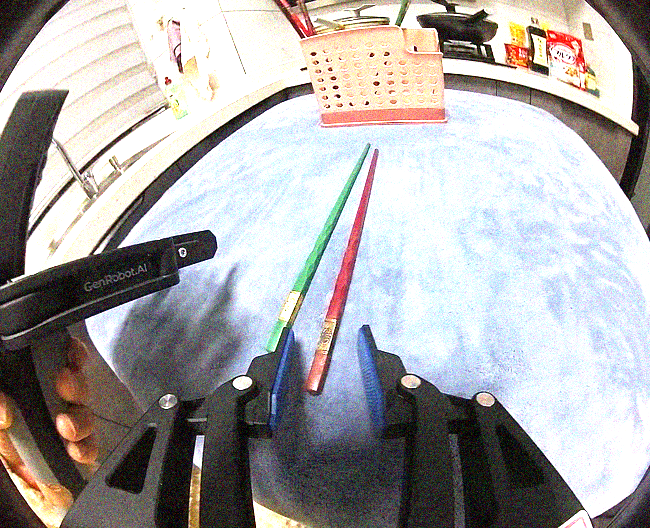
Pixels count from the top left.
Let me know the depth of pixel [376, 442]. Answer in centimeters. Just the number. 9.4
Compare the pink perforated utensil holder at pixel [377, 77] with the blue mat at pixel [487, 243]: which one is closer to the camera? blue mat
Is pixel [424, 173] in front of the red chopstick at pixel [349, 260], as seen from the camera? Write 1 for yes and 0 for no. 0
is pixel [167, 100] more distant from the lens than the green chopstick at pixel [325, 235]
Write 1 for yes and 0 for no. 1
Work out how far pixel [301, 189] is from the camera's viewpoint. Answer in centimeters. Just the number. 22.6
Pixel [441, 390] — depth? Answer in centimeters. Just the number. 10.1
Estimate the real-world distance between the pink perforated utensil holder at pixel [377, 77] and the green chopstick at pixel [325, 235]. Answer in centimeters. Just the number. 24.6
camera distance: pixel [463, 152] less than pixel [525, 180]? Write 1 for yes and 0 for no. 0
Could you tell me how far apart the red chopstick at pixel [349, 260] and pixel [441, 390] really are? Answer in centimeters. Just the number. 9.4
